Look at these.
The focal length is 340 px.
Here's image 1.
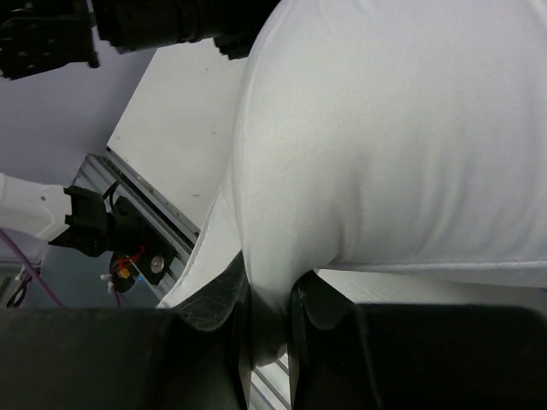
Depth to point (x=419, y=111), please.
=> 0.123 m
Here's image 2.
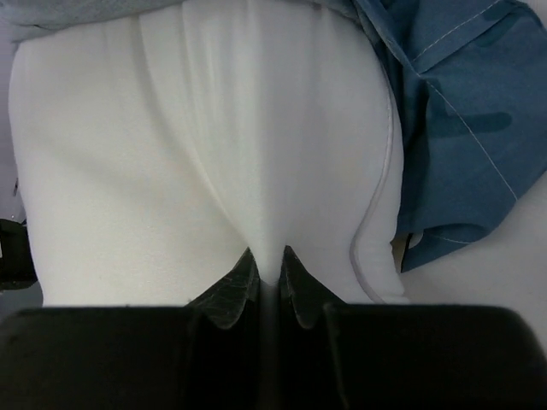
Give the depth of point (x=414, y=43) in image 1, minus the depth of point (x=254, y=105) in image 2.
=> -0.027 m
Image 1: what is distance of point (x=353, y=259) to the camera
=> 0.133 m
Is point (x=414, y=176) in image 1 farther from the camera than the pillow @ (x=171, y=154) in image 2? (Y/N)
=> N
